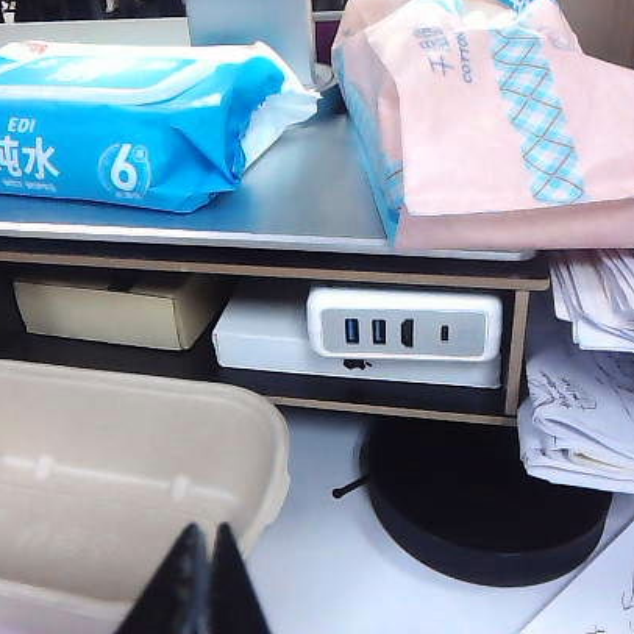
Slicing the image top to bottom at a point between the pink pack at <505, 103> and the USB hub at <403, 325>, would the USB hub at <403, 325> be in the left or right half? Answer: Left
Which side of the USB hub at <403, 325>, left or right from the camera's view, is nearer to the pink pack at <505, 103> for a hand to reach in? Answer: Right
